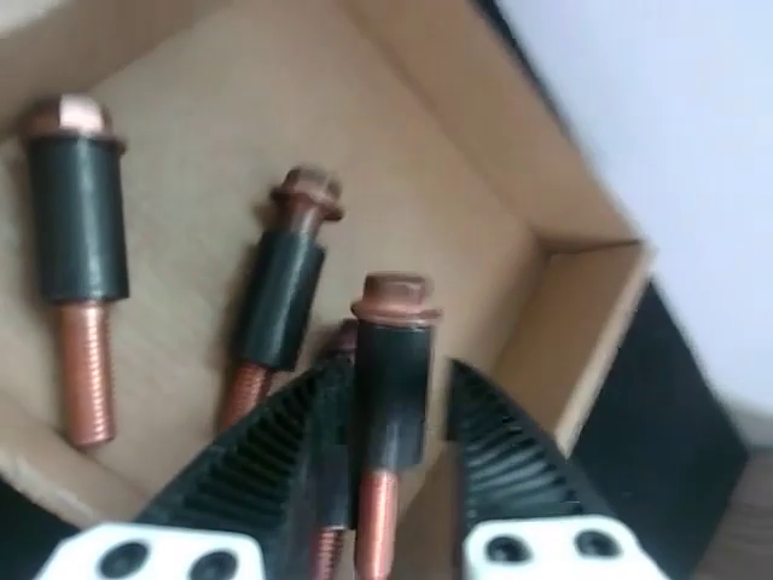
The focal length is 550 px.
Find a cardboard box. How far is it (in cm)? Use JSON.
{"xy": [404, 96], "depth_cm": 19.8}
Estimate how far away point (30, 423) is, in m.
0.125
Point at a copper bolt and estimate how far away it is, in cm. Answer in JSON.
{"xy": [85, 331], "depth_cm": 13.1}
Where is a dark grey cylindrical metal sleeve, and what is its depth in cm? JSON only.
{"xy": [74, 169], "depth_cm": 12.7}
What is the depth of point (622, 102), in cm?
21.5
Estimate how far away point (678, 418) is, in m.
0.267
